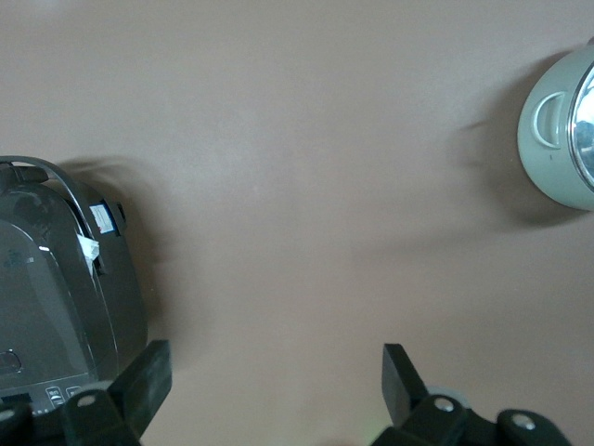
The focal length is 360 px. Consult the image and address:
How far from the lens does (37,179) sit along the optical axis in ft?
1.604

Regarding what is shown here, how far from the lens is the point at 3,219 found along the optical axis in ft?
1.431

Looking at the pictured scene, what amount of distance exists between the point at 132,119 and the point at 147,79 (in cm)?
7.1

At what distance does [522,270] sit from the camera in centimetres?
60.8

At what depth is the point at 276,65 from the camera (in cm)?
58.2

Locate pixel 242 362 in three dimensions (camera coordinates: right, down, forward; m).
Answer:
(-0.105, 0.249, 0.658)

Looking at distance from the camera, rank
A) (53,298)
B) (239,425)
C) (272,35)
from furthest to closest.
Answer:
(239,425)
(272,35)
(53,298)

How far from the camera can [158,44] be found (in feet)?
1.925

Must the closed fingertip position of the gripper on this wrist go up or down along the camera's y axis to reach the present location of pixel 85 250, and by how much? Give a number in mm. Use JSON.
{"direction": "up", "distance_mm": 31}

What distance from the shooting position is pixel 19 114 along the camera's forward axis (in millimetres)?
612

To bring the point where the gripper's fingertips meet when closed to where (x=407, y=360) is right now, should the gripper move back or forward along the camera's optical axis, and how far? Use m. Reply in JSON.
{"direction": "back", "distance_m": 0.030}

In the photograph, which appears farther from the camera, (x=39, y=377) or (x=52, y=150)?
(x=52, y=150)

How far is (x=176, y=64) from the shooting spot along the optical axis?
1.934 feet

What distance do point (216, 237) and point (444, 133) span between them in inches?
16.48

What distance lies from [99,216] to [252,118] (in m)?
0.279

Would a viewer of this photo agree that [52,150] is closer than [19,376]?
No

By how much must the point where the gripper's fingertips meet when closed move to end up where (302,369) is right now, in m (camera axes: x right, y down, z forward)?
(0.014, 0.197, 0.489)

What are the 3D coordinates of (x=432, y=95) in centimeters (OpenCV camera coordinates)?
(21.5, -21.2, 57.7)

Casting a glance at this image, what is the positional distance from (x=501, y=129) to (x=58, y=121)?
2.432ft

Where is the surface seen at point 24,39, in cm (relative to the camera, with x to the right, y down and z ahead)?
(-45.8, -31.2, 59.6)

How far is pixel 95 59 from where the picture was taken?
0.595m

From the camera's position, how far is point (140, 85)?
597 millimetres

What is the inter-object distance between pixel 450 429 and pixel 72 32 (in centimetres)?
74.8

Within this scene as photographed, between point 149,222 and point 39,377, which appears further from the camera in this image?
point 149,222

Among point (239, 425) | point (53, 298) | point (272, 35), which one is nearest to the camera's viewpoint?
point (53, 298)

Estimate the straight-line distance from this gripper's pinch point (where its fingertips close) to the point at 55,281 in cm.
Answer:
41.5

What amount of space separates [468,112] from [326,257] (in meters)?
0.331
